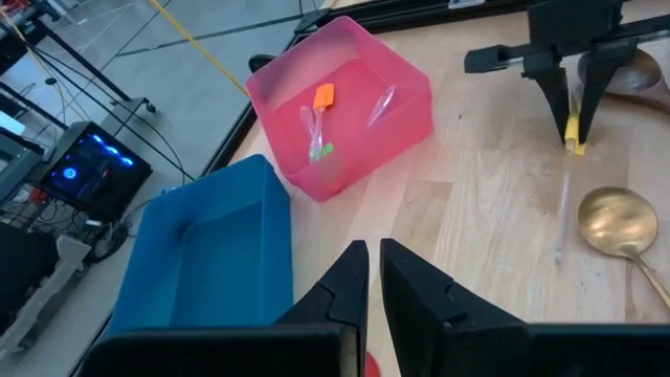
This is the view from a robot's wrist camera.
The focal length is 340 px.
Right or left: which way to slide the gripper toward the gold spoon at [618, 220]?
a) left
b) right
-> b) right
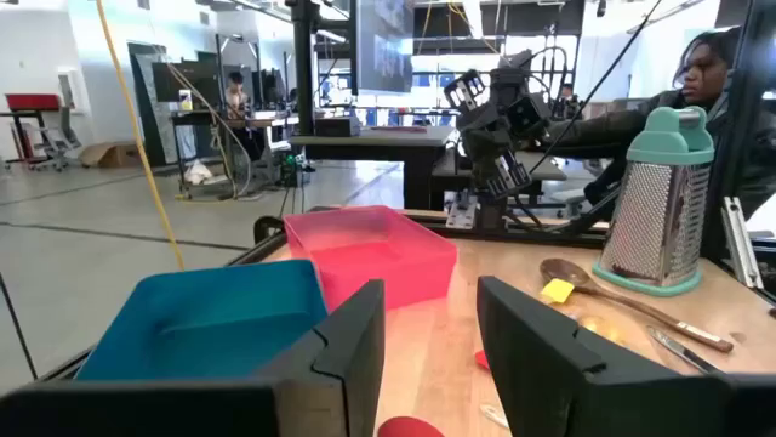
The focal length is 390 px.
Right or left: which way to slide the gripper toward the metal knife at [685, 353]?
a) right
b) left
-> a) right
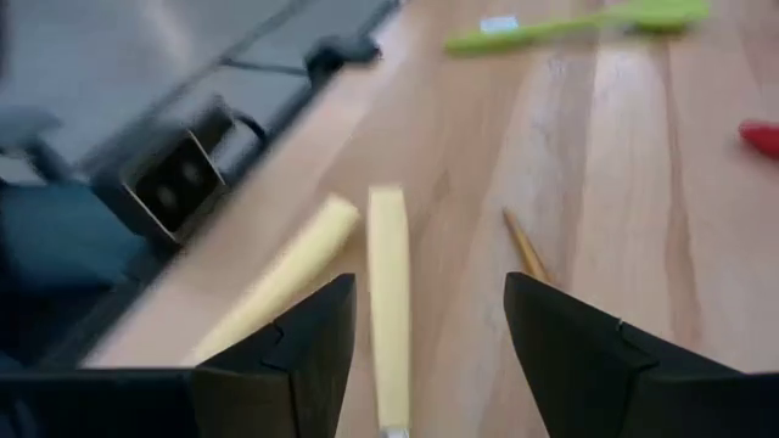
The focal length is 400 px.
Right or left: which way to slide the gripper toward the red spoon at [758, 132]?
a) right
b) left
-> a) right
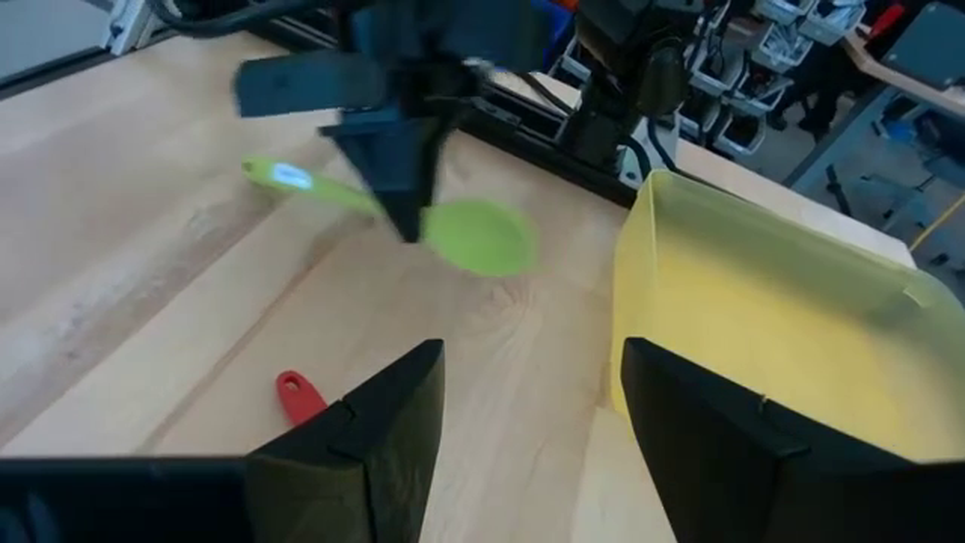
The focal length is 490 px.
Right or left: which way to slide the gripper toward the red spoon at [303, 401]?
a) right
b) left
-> b) left
